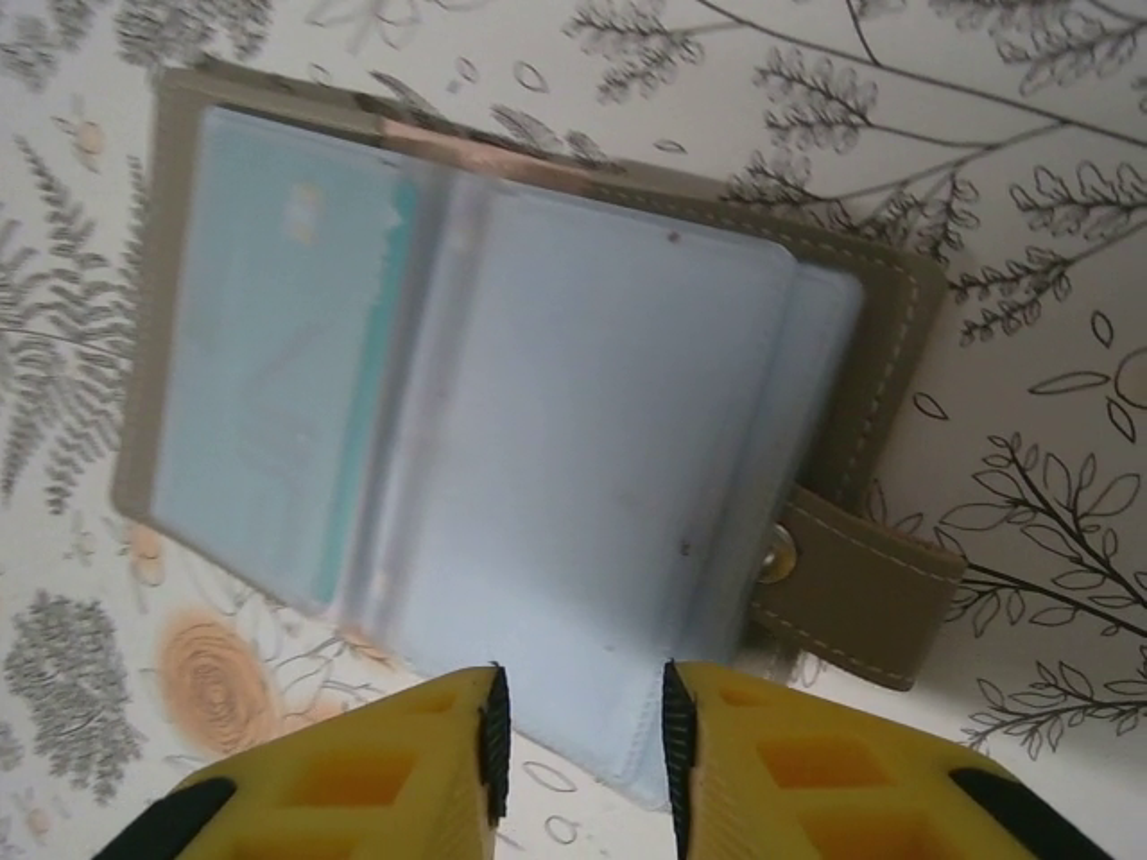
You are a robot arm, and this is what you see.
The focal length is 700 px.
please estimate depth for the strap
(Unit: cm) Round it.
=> 10 centimeters
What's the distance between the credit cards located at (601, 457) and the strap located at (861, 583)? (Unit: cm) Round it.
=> 4 centimeters
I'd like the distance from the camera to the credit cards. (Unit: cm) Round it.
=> 11 centimeters
